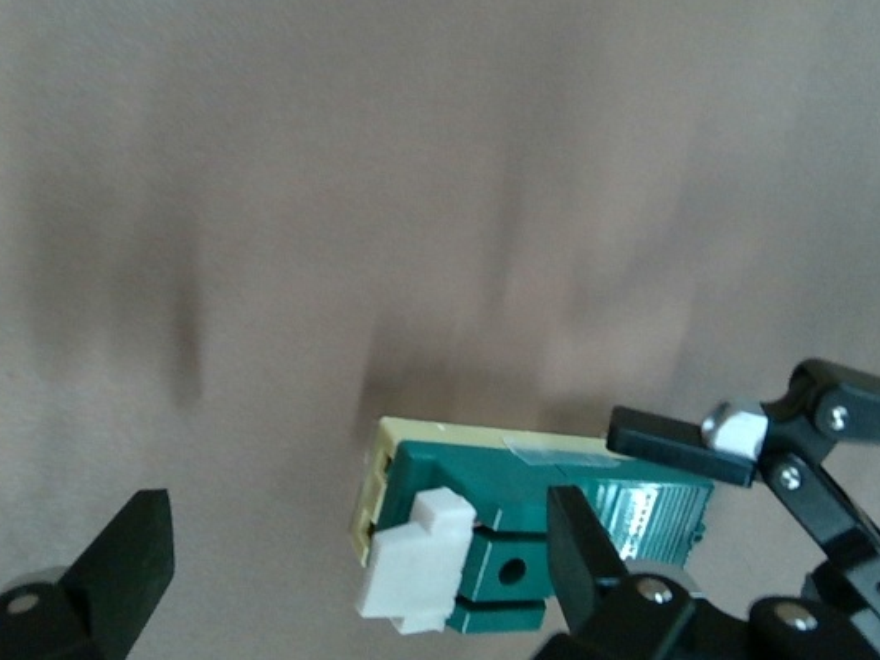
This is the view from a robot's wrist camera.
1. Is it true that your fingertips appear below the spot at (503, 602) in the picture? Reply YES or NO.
NO.
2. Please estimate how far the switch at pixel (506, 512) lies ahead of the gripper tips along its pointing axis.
Roughly 0.007 m ahead of the tips.
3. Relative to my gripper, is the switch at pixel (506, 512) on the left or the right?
right
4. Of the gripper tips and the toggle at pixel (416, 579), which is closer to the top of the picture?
The gripper tips are nearer the top of the picture than the toggle at pixel (416, 579).
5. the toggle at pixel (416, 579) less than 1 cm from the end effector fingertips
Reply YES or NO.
NO
